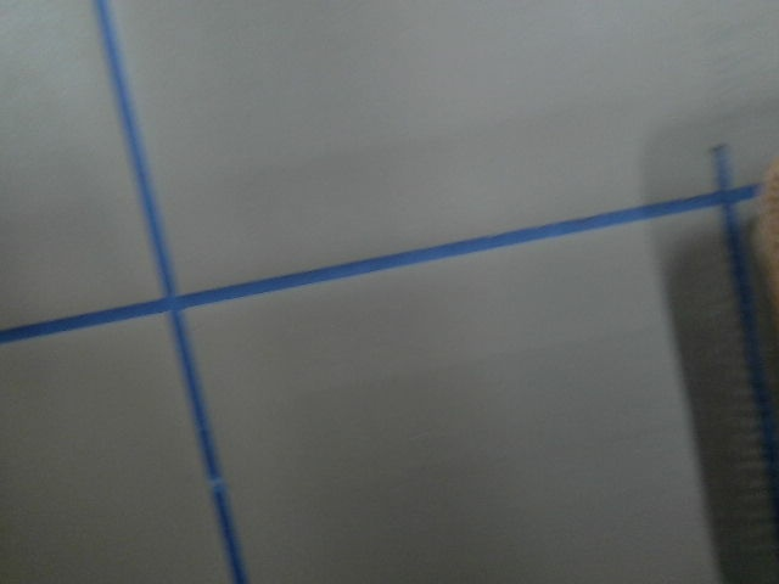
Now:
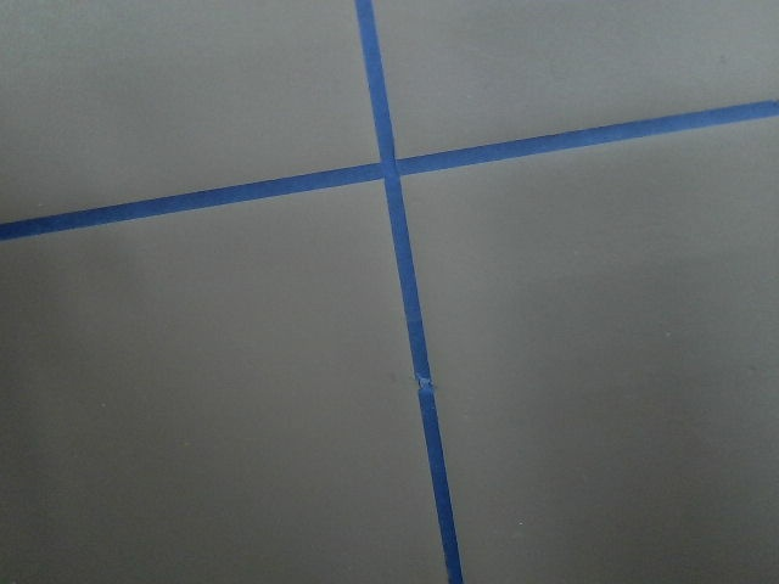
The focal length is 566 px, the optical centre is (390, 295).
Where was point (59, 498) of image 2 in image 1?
out of view
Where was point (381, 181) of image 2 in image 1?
[165, 314]
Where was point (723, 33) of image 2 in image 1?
[443, 182]
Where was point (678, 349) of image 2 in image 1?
[431, 445]
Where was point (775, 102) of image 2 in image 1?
[494, 236]
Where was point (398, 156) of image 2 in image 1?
[179, 292]
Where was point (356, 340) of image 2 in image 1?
[153, 448]
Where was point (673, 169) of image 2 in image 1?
[412, 295]
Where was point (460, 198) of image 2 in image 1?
[234, 326]
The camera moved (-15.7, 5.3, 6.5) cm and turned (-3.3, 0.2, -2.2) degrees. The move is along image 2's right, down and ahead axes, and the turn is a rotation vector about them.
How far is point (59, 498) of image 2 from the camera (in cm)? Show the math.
Match in image 1: out of view, so can't triangulate
Depth by eye ≈ 36.6 cm
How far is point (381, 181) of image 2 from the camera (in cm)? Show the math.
Match in image 1: (165, 314)
Lens distortion: small
Without the rotation = (165, 314) rotated by (3.3, -0.2, 2.2) degrees = (163, 273)
Parallax in x = 163 − 381 = -218 px
Pixels from centre = 163 − 390 = -227 px
Depth = (focal length × move right − pixels from centre × move ahead) / parallax = (566 × (-15.7) − (-227) × 6.5) / (-218) = (-8886.2 − (-1475.5)) / (-218) = -7410.7 / (-218) = 34.0 cm
